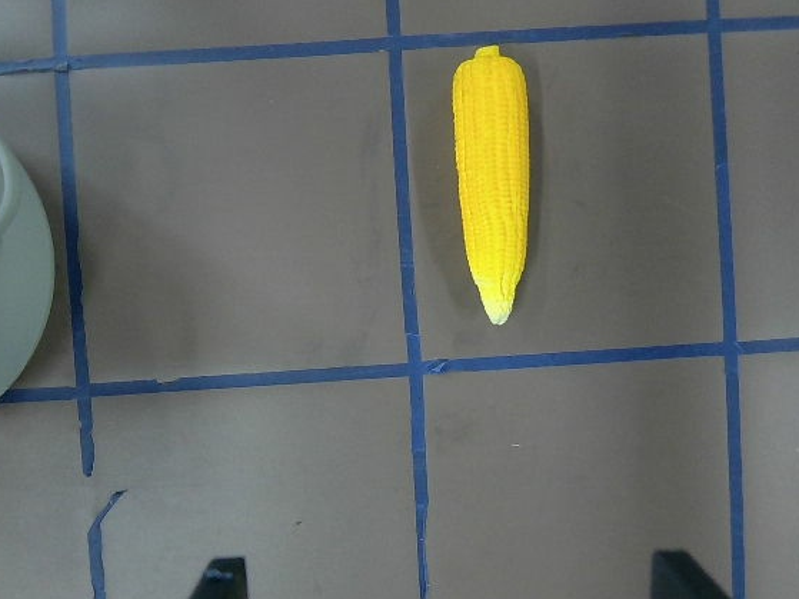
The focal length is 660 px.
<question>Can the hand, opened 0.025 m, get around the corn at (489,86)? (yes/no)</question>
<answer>No.</answer>
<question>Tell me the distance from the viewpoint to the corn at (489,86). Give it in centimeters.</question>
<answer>44.1 cm.</answer>
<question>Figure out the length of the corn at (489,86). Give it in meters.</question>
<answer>0.189 m.</answer>
